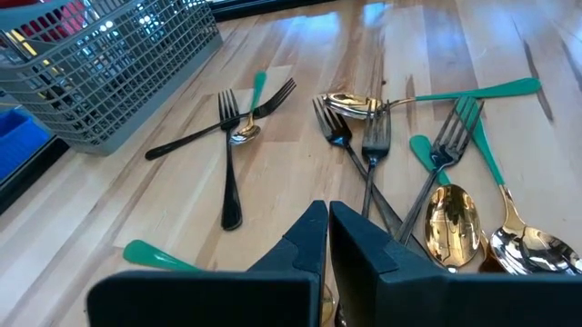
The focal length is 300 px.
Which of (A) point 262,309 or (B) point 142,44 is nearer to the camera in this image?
(A) point 262,309

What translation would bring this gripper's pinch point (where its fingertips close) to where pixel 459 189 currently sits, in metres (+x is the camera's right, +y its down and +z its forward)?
(0.104, -0.003, 0.091)

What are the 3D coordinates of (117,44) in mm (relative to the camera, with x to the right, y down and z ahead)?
(-228, -157, 377)

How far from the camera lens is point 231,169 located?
1.008ft

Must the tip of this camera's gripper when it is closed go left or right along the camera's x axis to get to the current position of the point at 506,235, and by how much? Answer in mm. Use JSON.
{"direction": "right", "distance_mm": 124}

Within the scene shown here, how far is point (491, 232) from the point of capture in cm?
19.9

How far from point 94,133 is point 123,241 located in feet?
0.558

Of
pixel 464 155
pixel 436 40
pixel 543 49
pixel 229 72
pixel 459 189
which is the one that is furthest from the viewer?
pixel 229 72

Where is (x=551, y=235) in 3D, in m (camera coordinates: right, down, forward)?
(0.159, 0.043, 0.179)

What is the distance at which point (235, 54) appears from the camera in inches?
19.90

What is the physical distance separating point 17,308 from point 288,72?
386 millimetres

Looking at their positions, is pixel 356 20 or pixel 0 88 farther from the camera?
pixel 356 20

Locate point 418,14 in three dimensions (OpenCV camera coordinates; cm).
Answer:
(18.8, -22.7, 43.8)

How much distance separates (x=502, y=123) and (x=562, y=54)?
12.6 cm

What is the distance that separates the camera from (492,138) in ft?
0.826

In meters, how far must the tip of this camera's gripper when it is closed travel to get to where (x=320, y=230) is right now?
0.030

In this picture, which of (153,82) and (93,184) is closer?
(93,184)

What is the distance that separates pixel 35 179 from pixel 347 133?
1.353ft

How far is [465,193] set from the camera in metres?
0.198

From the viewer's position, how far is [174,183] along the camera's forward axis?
1.040 ft

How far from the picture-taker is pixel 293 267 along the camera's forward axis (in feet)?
0.197

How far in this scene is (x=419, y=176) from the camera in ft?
0.805

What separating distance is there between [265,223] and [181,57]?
353 mm

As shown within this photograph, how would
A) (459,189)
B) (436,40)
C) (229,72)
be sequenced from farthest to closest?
(229,72) → (436,40) → (459,189)

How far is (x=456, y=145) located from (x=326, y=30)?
32.0cm

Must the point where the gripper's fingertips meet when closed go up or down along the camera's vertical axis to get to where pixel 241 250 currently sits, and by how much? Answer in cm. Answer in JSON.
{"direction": "down", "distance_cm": 5.0}

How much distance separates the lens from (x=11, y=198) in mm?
365
